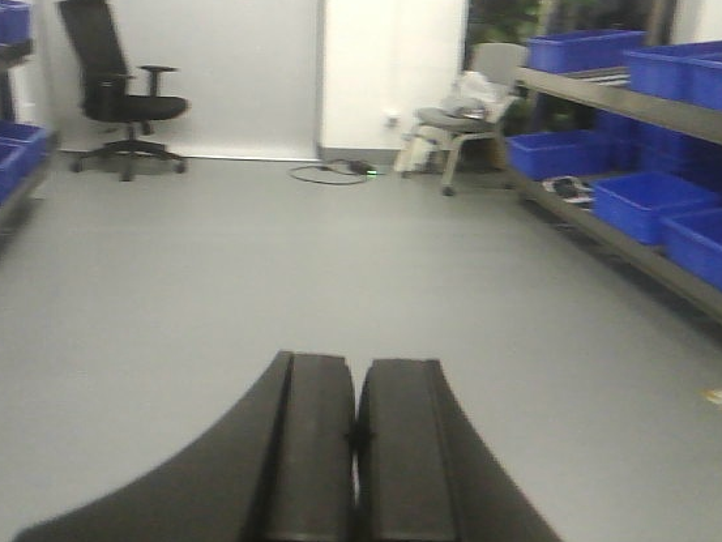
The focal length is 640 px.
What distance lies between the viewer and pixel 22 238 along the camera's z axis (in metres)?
2.775

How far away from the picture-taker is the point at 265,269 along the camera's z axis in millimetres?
2569

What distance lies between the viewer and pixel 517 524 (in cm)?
7.8

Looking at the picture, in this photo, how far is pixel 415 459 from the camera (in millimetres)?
88

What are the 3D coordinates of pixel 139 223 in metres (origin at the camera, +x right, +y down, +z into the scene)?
(-1.042, -0.221, 3.020)

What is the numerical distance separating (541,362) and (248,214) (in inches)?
68.03

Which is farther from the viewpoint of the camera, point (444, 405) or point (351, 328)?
point (351, 328)

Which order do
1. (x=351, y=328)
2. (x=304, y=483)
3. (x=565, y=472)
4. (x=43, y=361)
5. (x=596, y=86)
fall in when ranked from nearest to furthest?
(x=304, y=483) → (x=565, y=472) → (x=43, y=361) → (x=351, y=328) → (x=596, y=86)

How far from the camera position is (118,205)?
3272mm

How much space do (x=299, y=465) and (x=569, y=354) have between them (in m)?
2.080

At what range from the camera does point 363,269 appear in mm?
2614

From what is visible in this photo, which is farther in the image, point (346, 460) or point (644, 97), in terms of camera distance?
point (644, 97)

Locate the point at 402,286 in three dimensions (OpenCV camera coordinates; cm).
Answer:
(16.0, 6.0, 248.1)

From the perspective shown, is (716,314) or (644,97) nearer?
(716,314)

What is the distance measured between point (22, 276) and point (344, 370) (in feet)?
8.621

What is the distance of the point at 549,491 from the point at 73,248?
211.2 cm

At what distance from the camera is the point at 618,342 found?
213.7cm

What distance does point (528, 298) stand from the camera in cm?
242.1

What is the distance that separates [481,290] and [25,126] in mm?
2211

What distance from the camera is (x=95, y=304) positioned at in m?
2.219

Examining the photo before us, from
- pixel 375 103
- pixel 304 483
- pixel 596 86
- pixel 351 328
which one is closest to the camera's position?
pixel 304 483

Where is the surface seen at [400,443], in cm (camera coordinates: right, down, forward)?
(0.5, 2.4, 9.0)

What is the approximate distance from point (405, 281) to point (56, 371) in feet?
4.149
